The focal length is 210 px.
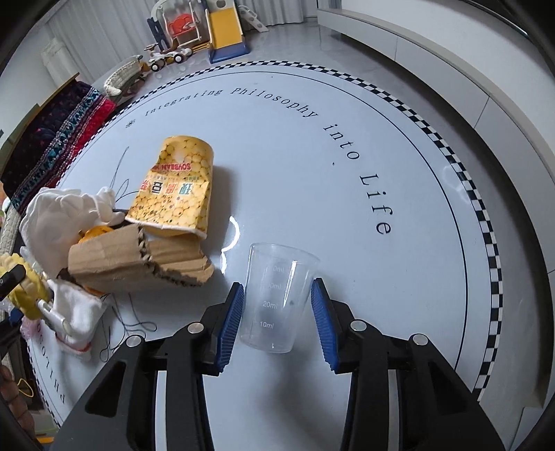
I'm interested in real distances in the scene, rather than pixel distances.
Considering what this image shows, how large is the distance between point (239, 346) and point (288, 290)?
0.057 metres

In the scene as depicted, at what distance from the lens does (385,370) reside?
0.051 meters

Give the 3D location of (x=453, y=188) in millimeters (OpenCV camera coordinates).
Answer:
(174, -45, 154)

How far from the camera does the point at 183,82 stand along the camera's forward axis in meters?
0.332

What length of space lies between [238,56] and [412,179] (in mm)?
2028

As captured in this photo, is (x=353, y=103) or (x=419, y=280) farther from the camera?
(x=353, y=103)

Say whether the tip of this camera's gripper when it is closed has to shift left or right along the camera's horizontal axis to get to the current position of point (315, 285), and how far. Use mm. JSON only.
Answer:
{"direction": "right", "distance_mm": 20}

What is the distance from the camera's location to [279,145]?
0.200 meters

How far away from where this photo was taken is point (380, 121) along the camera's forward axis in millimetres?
200

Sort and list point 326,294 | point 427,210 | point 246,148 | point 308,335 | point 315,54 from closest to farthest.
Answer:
point 326,294 → point 308,335 → point 427,210 → point 246,148 → point 315,54

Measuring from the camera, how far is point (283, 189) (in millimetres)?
177

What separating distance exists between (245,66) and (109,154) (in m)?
0.300

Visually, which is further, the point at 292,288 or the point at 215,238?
the point at 215,238

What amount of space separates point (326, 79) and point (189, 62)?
239.2 cm

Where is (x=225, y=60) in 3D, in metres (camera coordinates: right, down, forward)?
(-0.458, -1.540, 1.391)

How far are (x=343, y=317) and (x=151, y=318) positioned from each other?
152 mm

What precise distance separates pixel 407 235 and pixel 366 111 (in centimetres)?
16.3

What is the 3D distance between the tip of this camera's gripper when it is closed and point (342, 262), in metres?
0.050

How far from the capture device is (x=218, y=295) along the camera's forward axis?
0.147 m

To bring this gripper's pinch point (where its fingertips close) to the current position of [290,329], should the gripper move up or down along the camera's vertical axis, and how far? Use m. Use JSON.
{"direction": "down", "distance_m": 0.020}

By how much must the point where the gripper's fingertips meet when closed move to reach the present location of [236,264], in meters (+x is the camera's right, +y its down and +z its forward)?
(-0.032, -0.014, 0.026)

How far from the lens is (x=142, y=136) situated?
263 millimetres

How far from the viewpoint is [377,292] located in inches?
5.19

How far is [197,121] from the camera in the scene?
24.7cm

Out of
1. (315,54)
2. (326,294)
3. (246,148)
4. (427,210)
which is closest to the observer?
(326,294)

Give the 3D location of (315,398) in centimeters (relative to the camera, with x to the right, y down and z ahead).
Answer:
(2.5, 10.8, 10.9)

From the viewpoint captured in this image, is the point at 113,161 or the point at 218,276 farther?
the point at 113,161
